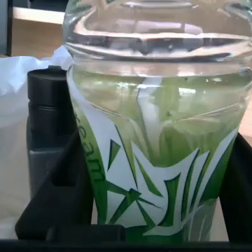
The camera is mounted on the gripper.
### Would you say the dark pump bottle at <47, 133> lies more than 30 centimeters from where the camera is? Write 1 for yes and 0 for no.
0

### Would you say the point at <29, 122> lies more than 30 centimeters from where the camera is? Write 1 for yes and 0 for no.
0

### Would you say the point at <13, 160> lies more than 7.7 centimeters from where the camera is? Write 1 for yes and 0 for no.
1

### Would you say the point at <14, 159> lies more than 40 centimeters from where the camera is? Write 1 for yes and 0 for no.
0

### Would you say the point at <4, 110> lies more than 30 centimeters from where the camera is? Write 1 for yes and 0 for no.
0

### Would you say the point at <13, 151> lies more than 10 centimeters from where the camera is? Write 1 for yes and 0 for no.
1

